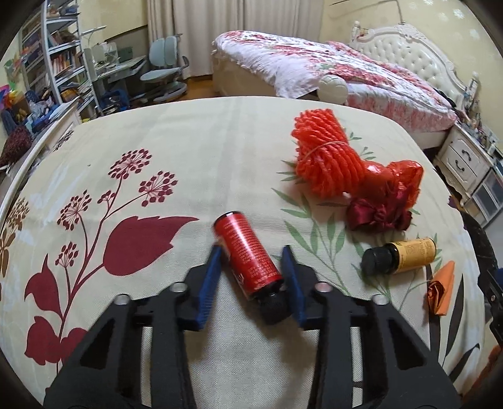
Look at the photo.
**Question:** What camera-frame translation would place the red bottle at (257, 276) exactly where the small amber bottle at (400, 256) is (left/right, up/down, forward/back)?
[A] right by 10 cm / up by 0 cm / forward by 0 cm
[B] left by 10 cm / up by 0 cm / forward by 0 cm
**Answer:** [A]

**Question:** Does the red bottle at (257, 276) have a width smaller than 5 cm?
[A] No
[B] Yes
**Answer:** [B]

